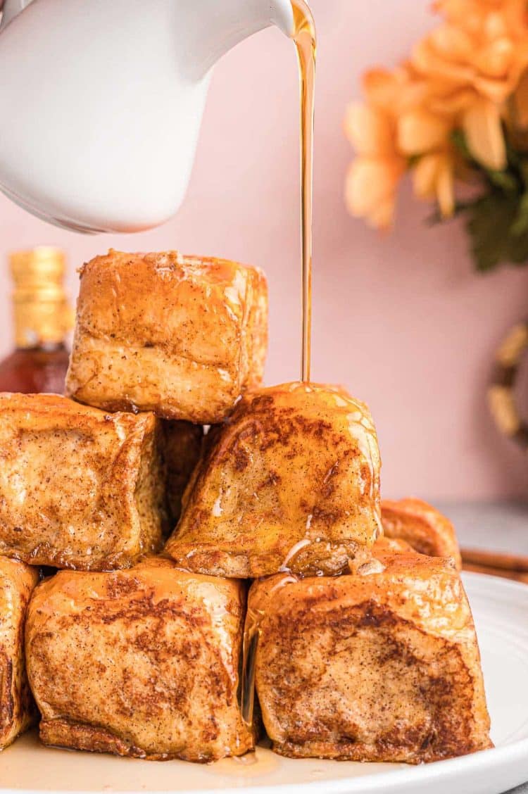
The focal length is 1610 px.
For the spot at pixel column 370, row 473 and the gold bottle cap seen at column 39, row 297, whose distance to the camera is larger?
the gold bottle cap seen at column 39, row 297
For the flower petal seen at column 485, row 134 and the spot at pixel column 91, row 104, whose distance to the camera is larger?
the flower petal seen at column 485, row 134
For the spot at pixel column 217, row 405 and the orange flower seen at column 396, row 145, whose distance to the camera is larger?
the orange flower seen at column 396, row 145
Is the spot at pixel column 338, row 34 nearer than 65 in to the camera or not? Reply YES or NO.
YES
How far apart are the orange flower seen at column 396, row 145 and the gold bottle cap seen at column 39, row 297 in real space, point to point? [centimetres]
17.7 cm
